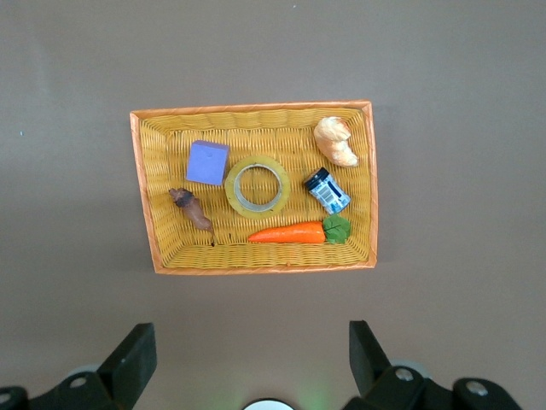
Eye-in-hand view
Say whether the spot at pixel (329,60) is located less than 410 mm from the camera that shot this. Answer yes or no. no
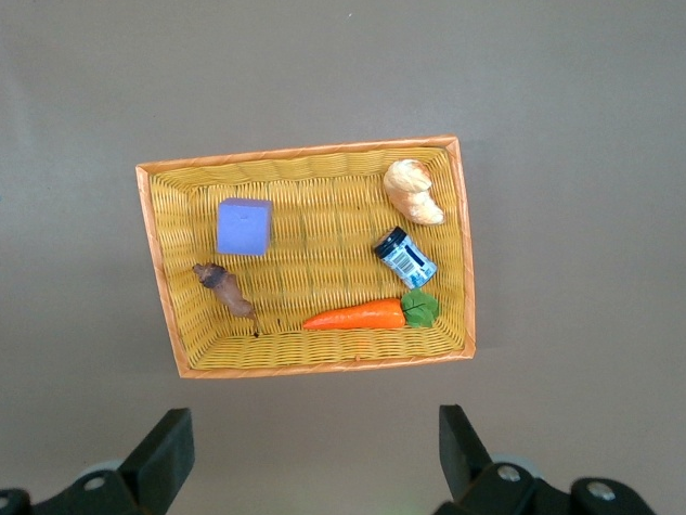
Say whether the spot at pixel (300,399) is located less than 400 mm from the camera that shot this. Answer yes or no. no
